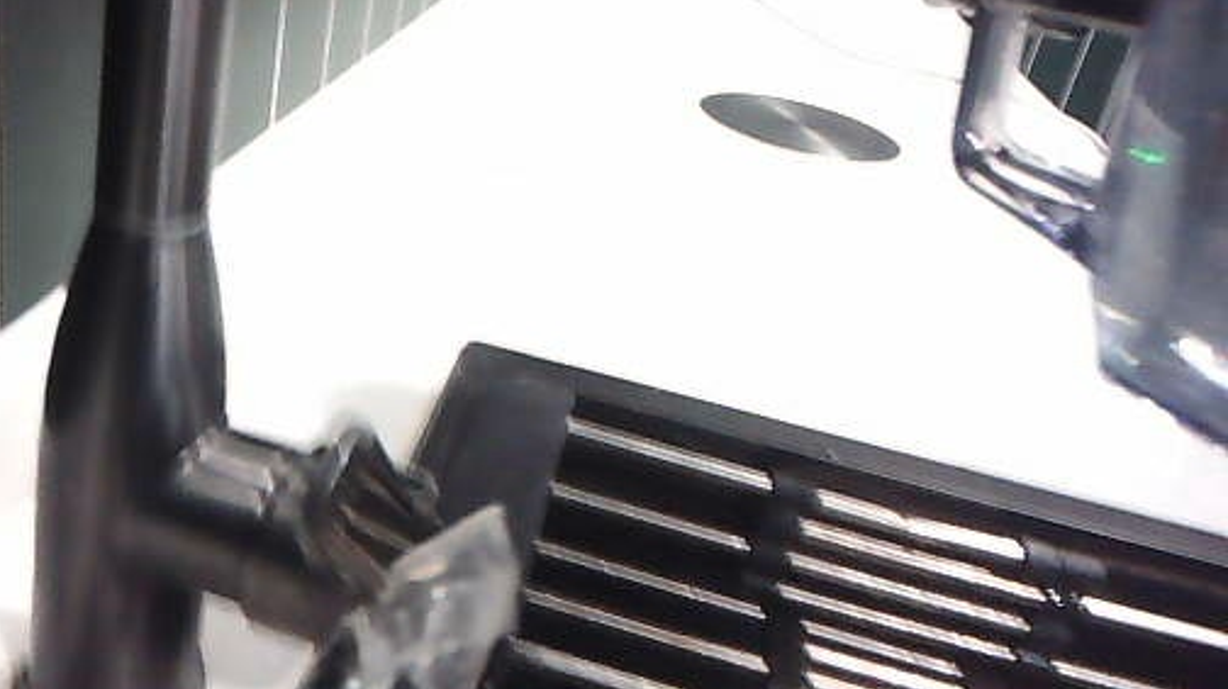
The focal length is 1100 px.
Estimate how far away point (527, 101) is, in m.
0.869
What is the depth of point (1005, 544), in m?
0.439
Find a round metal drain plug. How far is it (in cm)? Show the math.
Pixel: (785, 122)
Opposite edges: (700, 102), (896, 151)
Size in the image = √((896 − 700)² + (151 − 102)²) = 202 px
Physical size ≈ 16.4 cm
Distance from the camera = focal length × physical size ÷ size in the image = 1100 × 16.4 ÷ 202 = 89.3 cm
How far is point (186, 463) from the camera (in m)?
0.240
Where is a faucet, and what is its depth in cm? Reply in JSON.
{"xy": [169, 510], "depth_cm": 23.7}
